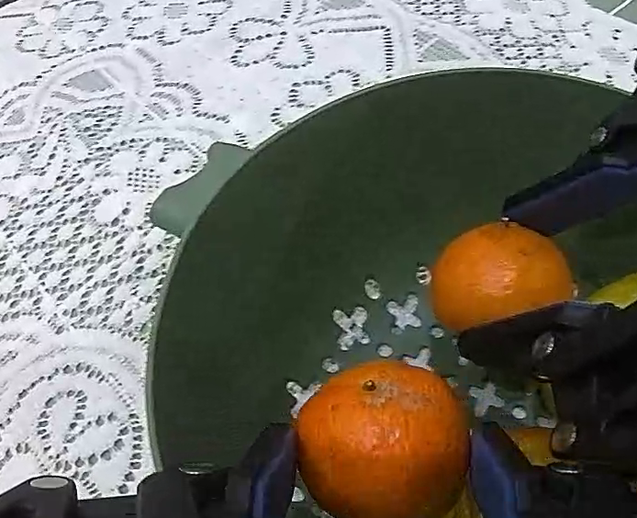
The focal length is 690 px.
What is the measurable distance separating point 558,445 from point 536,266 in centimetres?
7.1

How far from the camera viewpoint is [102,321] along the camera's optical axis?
258mm

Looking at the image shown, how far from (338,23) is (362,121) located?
0.174 meters

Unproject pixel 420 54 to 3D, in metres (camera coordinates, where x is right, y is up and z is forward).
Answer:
(0.051, 0.105, 0.338)

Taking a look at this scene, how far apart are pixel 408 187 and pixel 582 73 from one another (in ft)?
0.531

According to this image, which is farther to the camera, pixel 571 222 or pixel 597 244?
pixel 597 244

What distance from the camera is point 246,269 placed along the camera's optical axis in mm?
193

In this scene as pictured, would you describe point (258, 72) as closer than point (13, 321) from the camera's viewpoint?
No

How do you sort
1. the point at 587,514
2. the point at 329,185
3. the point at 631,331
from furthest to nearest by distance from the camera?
the point at 329,185 → the point at 631,331 → the point at 587,514

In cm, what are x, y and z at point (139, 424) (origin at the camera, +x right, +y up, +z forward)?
(-6.4, -5.8, 23.2)

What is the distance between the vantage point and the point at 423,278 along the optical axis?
0.252 m

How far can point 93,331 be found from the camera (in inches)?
10.05

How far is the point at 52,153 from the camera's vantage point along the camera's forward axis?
31.3cm

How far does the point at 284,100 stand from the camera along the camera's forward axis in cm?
32.4

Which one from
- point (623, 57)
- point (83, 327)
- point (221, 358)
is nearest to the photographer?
point (221, 358)

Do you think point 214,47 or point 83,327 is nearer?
point 83,327

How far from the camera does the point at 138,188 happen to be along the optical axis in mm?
294

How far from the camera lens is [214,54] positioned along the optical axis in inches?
13.75

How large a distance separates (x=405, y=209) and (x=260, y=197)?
62 mm

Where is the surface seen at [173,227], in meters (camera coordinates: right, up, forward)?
(-0.039, 0.008, 0.180)

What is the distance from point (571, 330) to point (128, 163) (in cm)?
22.0

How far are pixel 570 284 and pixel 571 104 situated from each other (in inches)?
2.34

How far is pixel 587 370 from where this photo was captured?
0.450 ft
